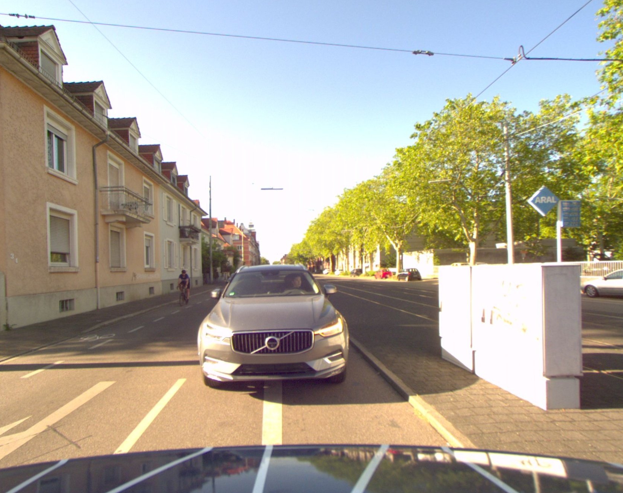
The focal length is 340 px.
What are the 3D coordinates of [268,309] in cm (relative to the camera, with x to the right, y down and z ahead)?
(-65, 90, 477)

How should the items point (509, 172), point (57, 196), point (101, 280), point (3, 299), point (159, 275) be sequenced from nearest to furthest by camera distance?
point (3, 299)
point (57, 196)
point (101, 280)
point (159, 275)
point (509, 172)

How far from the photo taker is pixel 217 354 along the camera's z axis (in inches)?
145

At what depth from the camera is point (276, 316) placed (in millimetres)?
4403

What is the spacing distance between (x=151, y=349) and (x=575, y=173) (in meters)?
31.1

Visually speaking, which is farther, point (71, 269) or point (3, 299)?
point (71, 269)

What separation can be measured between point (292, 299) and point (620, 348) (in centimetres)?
591

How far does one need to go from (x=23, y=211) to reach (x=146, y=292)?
9.81 meters

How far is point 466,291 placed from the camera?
473cm

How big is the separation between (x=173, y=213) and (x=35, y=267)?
1522cm

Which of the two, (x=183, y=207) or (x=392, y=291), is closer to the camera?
(x=392, y=291)

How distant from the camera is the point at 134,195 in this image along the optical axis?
47.8ft

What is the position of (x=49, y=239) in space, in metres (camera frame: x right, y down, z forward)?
(-8.81, -0.25, 10.45)

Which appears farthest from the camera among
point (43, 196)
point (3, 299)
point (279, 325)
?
point (43, 196)

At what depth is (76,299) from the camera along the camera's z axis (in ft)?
37.4

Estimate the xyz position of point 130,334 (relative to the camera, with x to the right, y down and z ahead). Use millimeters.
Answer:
(-5152, 2466, 8888)

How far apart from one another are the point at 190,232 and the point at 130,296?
10.8m

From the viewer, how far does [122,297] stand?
1534cm

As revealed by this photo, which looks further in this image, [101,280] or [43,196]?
[101,280]

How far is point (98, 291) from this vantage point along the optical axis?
12.8 metres

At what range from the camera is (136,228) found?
1633 centimetres

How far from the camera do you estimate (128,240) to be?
53.3 ft

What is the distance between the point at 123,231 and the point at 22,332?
797cm
